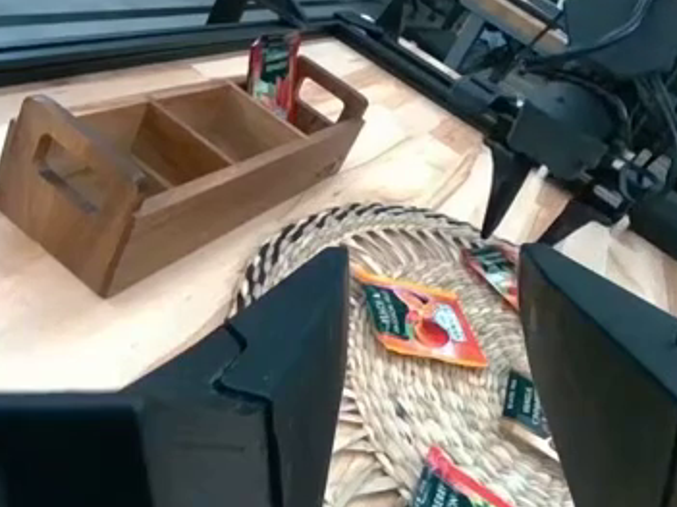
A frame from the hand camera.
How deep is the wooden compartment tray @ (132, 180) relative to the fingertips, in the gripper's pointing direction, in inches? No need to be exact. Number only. 6
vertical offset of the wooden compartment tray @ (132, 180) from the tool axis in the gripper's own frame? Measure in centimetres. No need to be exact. 4 down
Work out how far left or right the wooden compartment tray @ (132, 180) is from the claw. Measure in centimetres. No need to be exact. 11 to the left
